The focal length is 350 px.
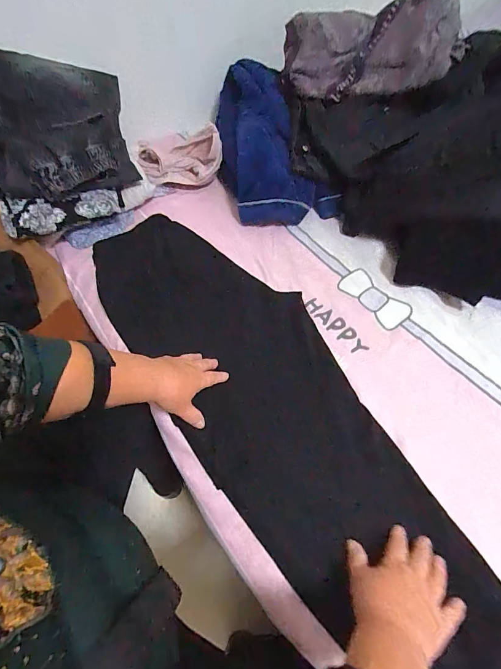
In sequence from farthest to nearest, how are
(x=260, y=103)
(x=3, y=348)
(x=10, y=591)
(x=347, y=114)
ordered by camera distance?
(x=260, y=103)
(x=347, y=114)
(x=3, y=348)
(x=10, y=591)

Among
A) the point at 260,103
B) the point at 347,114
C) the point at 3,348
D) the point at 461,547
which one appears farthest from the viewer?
the point at 260,103

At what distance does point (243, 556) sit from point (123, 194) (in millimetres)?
704

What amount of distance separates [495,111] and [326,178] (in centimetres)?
30.9

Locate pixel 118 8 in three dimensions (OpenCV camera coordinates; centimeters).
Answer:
(-21.0, -51.7, 53.4)

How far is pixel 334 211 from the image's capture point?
0.776m

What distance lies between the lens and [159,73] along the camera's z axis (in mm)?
821

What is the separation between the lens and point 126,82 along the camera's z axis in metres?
0.838

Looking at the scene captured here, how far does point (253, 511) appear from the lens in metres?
0.527

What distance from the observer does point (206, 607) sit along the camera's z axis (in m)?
0.707

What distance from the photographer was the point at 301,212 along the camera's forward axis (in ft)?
2.524

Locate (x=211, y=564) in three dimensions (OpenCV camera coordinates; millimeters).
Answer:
(-82, 483, 758)

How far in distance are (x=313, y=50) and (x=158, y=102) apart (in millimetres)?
469

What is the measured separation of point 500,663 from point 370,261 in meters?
0.598

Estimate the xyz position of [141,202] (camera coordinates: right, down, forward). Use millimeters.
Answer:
(-252, -306, 796)

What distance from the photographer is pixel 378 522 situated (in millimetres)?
502

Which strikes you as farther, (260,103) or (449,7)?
(260,103)

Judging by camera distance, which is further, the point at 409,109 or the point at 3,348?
the point at 409,109

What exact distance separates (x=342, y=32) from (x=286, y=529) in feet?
3.093

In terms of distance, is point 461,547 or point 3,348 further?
point 461,547

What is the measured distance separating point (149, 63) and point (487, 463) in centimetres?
100.4

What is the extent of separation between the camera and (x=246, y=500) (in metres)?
0.532

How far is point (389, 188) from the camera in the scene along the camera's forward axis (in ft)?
2.328
